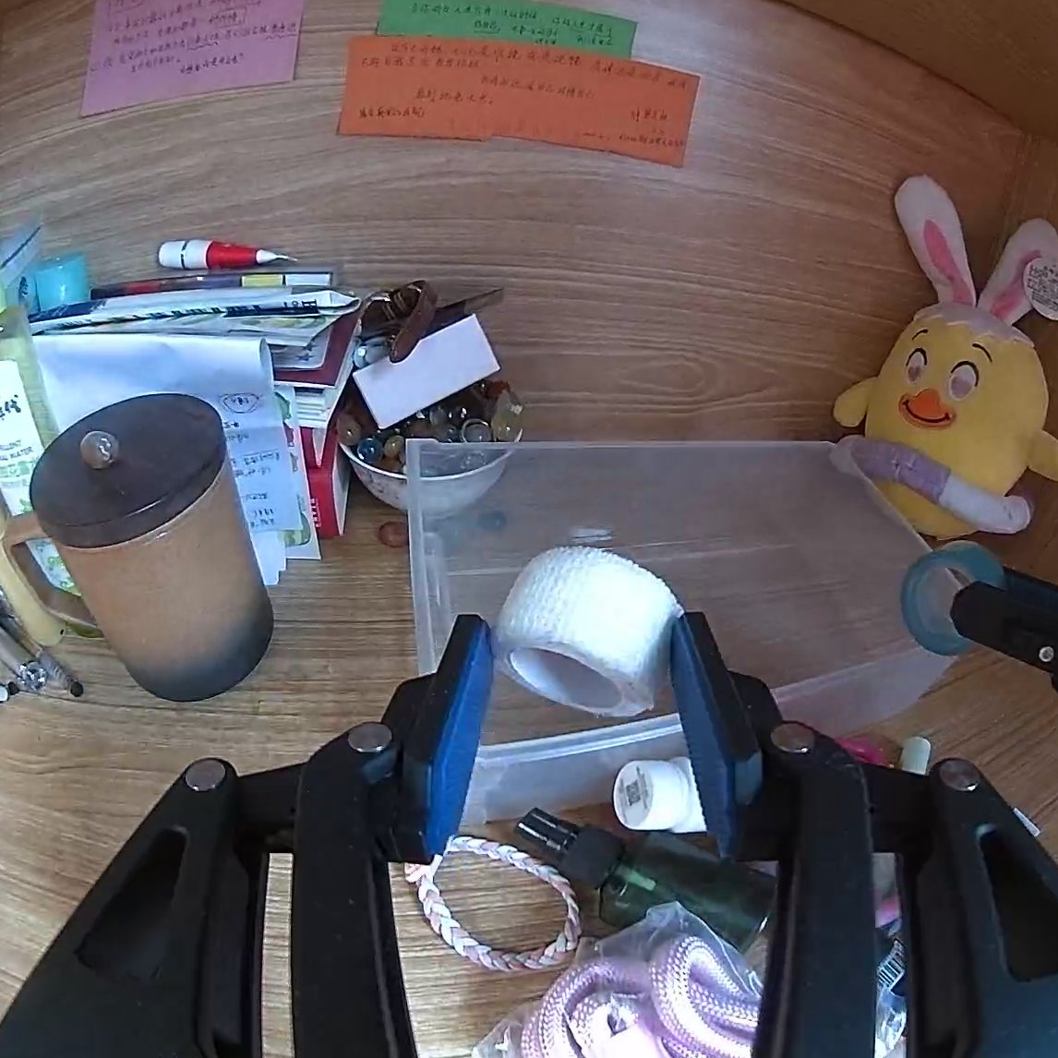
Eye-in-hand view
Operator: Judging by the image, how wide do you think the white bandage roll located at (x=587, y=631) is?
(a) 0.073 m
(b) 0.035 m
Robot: b
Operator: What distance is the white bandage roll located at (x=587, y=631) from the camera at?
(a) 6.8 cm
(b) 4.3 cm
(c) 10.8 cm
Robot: c
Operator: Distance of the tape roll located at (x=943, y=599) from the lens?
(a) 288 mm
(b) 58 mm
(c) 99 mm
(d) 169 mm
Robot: d
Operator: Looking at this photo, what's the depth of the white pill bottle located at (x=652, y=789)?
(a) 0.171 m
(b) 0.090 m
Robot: a
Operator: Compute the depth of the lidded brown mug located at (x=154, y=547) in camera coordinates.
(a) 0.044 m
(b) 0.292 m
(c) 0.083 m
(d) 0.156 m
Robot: d
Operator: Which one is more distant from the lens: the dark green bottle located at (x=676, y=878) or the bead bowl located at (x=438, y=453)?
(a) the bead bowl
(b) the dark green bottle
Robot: a
